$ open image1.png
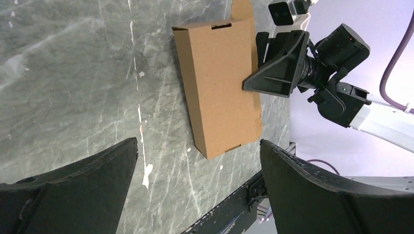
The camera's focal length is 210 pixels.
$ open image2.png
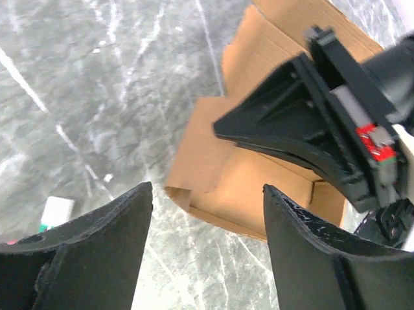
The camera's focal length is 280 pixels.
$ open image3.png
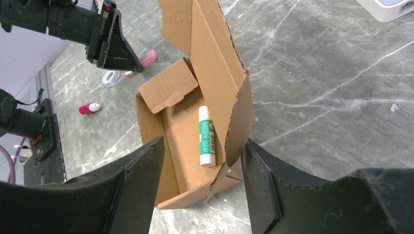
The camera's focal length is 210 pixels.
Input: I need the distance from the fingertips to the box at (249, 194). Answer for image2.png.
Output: 0.174 m, roughly.
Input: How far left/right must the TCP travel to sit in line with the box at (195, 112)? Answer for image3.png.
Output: About 0.018 m left, I think.
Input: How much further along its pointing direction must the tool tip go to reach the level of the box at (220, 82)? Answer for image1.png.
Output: The box at (220, 82) is 0.140 m ahead.
